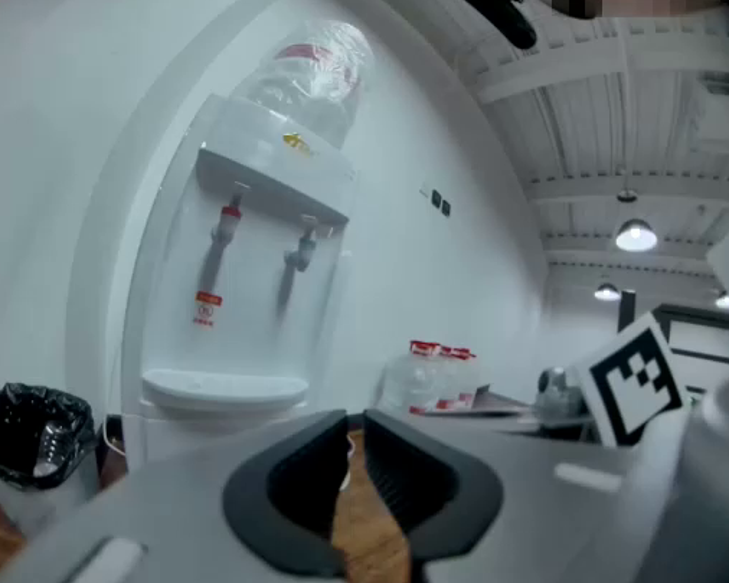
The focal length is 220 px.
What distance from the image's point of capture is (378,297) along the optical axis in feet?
3.341

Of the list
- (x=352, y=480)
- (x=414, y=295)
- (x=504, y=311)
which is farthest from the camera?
(x=504, y=311)

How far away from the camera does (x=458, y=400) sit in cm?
112.2

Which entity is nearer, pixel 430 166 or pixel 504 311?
pixel 430 166

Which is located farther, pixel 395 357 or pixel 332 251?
pixel 395 357

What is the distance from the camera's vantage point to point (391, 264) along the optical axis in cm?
107.2

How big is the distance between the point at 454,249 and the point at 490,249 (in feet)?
2.569

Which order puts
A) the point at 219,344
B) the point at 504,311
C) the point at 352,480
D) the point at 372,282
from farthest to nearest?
the point at 504,311, the point at 372,282, the point at 352,480, the point at 219,344

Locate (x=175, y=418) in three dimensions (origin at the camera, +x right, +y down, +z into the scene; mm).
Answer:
(-232, 156, 182)

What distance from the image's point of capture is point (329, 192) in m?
0.314

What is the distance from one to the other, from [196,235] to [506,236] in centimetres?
294.2

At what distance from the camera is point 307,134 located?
0.281 meters

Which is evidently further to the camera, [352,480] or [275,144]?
[352,480]

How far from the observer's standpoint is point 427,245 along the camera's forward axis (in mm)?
1276

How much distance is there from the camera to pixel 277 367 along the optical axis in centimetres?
30.4

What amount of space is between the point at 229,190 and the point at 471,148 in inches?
90.54

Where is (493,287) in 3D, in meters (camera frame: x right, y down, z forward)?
(1.333, -0.057, 2.103)

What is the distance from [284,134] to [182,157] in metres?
0.140

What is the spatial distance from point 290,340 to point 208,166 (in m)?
0.269

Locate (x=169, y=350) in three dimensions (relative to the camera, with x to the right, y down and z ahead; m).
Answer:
(-0.241, 0.071, 0.200)

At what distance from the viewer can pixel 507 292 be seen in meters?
2.468

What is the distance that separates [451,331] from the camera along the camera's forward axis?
1.535 m

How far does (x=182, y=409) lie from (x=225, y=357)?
0.090 metres
